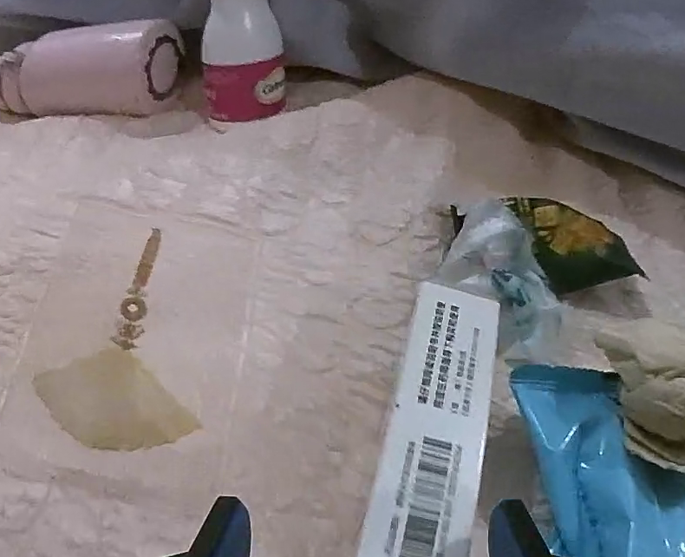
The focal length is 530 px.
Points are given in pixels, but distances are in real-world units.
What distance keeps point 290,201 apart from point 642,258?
0.18m

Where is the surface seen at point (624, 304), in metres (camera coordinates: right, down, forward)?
(0.133, 0.007, 0.228)

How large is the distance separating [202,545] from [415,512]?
5.4 cm

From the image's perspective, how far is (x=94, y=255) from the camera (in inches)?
9.22

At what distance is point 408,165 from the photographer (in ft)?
0.88

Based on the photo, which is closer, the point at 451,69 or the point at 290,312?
the point at 290,312

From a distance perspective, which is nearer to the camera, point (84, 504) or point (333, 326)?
point (84, 504)

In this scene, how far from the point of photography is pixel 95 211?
0.25m

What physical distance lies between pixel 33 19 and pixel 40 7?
1.3 centimetres

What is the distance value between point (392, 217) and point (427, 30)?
0.11m

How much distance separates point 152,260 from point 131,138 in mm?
105

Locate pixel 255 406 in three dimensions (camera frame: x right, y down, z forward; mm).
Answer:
(-32, 46, 191)

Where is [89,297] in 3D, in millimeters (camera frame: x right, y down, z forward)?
(-112, 4, 219)

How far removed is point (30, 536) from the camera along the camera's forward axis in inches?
5.86

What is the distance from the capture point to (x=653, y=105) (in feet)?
0.74

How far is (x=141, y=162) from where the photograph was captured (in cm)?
27.5

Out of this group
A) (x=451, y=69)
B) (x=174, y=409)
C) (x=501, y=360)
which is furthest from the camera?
(x=451, y=69)

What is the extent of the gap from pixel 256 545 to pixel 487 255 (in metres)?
0.14

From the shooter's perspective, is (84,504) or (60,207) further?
(60,207)

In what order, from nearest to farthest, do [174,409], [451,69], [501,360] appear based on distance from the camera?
[174,409] < [501,360] < [451,69]

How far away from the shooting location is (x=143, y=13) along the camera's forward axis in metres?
0.31

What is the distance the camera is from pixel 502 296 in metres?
0.20

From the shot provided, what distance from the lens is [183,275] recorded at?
22.7 centimetres
